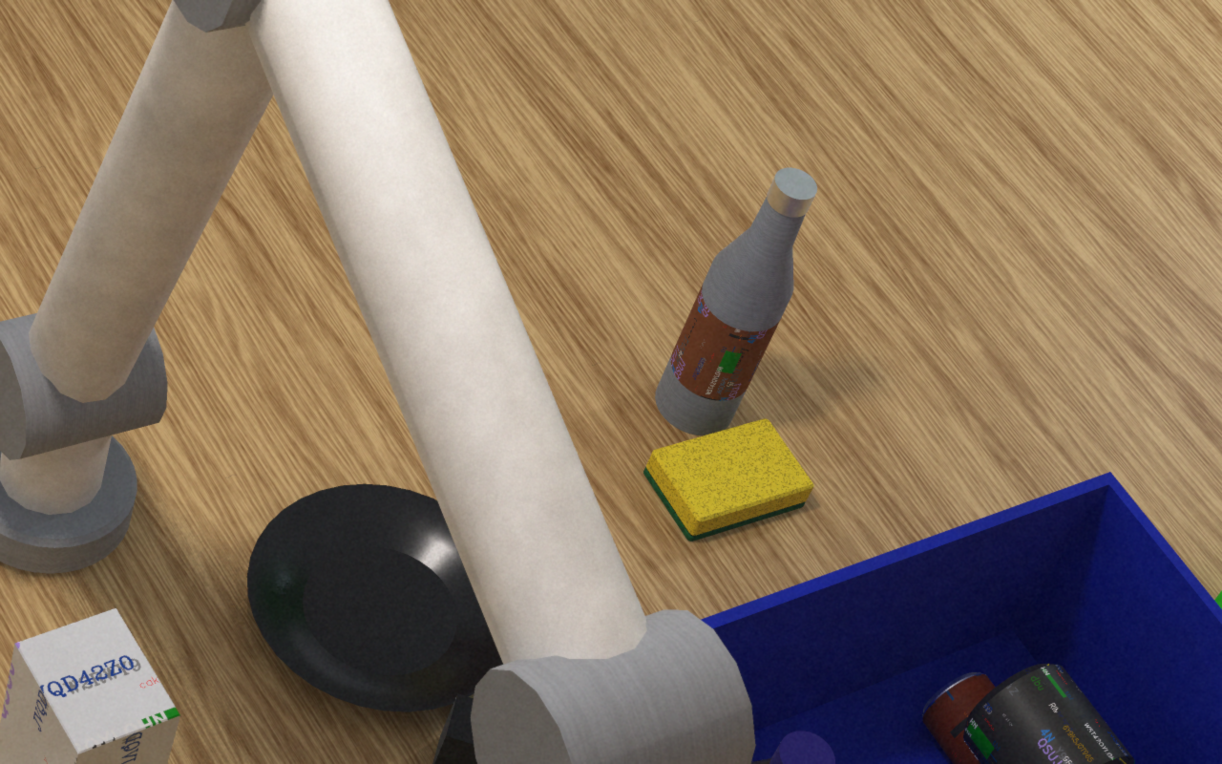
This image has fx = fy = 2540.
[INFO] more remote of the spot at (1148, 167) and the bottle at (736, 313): the spot at (1148, 167)
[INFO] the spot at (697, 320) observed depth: 1.78 m
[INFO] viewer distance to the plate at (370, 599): 1.66 m
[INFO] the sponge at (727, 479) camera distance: 1.79 m
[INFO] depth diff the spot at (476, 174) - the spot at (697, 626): 0.86 m
